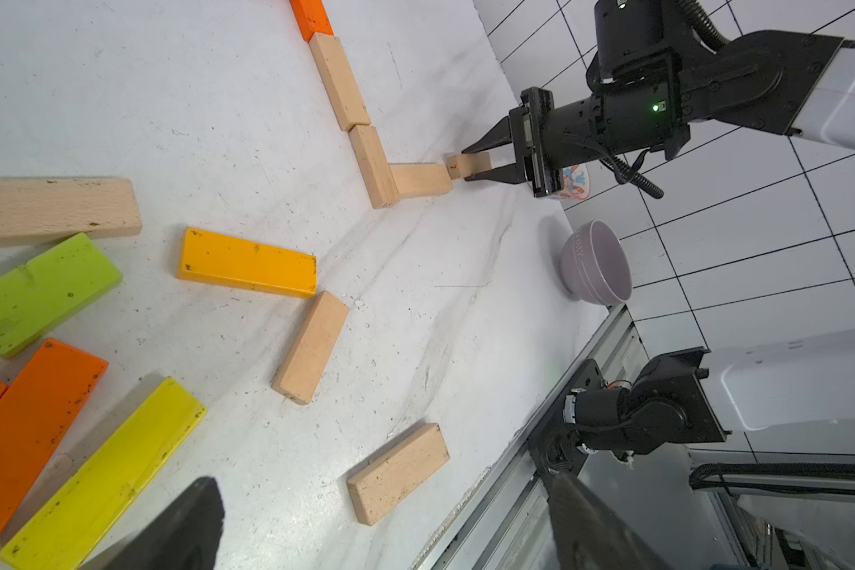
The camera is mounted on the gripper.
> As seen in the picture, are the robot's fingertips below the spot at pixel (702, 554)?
No.
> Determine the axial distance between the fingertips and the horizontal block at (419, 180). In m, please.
Estimated 0.330 m.
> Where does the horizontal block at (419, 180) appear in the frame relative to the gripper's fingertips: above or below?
The horizontal block at (419, 180) appears above the gripper's fingertips in the frame.
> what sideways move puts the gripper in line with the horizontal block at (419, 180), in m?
I'd say 0.045 m right.
